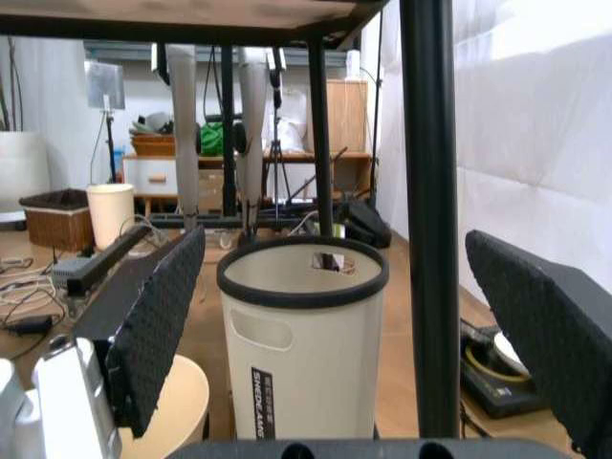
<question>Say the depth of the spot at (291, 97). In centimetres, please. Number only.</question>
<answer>244.4</answer>
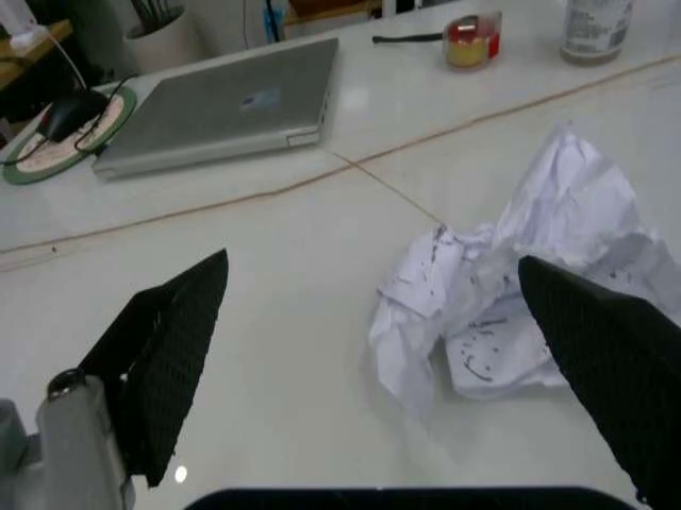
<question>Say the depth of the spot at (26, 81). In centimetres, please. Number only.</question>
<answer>111.0</answer>
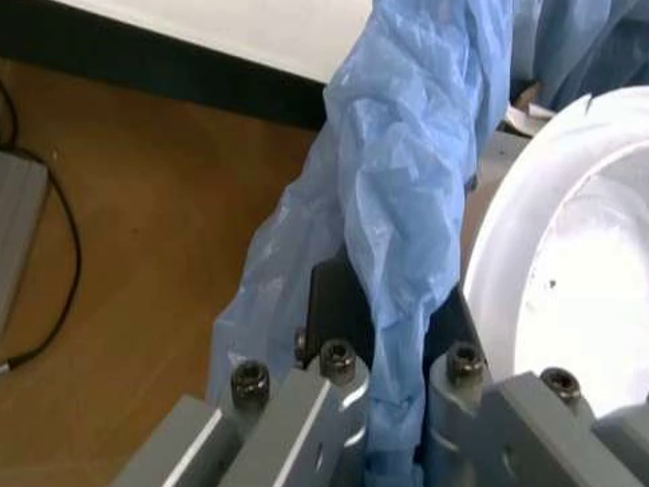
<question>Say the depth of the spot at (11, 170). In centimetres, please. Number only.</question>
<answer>81.9</answer>
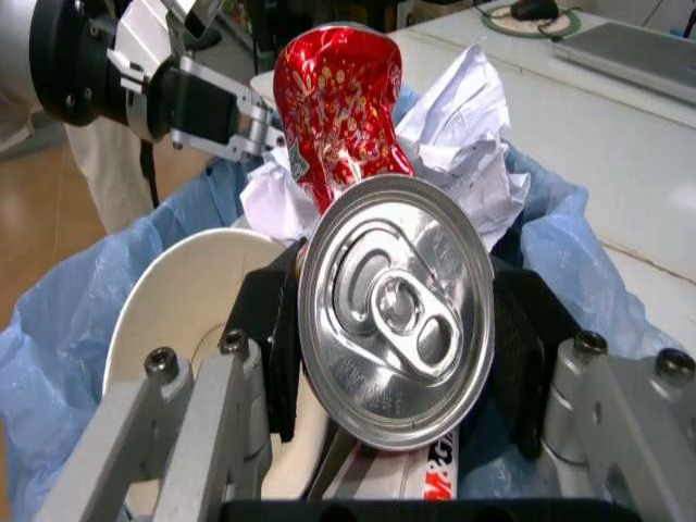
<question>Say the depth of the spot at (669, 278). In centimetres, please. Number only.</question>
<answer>32.7</answer>
